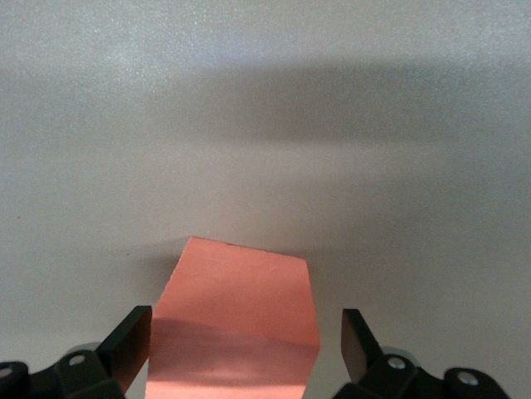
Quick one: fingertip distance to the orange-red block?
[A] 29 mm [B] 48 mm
B
